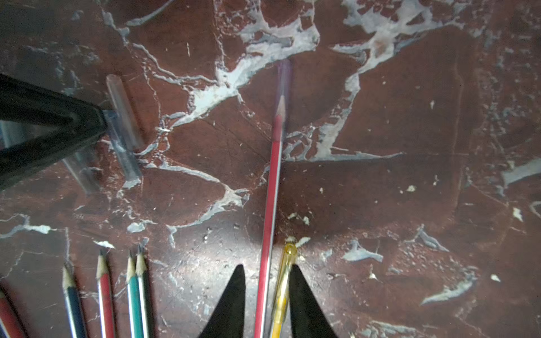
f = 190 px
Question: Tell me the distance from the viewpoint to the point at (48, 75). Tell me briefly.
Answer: About 138 millimeters.

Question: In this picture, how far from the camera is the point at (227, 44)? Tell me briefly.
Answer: 127 millimeters or so.

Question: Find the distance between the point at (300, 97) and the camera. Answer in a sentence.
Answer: The camera is 125 millimeters from the point at (300, 97).

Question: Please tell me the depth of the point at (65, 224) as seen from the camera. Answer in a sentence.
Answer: It's 141 millimeters away.

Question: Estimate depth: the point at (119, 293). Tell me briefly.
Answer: Around 140 millimeters.

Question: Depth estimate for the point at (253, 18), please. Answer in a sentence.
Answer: The camera is 125 millimeters from the point at (253, 18).

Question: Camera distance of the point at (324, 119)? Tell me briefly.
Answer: Depth: 125 millimeters.

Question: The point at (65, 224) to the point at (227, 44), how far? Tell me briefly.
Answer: About 170 millimeters apart.

